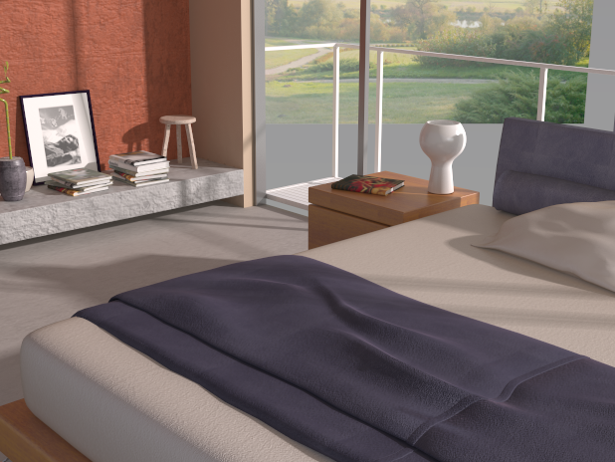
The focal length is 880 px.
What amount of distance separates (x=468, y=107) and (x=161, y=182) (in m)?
18.5

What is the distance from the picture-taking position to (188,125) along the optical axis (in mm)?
5972

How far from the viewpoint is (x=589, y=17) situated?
74.1 feet

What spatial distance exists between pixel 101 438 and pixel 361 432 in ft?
2.33

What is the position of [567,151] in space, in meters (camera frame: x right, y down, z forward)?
(1.13, -0.34, 3.76)

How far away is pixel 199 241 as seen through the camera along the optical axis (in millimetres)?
5379

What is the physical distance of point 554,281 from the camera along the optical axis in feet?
9.93

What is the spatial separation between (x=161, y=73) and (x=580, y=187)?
3.44 m

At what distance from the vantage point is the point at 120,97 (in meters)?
5.95

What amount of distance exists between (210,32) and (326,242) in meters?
2.34

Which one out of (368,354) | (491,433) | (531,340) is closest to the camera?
(491,433)

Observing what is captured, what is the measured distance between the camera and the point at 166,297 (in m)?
2.78

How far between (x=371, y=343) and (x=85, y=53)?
391 cm

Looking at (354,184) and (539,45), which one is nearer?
(354,184)

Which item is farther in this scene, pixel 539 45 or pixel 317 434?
pixel 539 45

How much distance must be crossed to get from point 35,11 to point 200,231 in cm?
167

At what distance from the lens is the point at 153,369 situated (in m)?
2.39

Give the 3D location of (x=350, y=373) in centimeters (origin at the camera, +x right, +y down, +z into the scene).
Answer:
(11, 36, 227)

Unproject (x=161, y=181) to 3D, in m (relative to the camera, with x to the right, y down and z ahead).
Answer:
(-0.92, -0.32, 5.67)

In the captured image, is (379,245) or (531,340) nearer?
(531,340)

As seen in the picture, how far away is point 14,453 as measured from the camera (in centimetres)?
265

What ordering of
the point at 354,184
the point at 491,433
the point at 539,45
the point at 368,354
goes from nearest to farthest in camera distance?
the point at 491,433, the point at 368,354, the point at 354,184, the point at 539,45

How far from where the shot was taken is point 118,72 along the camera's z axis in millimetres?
5900
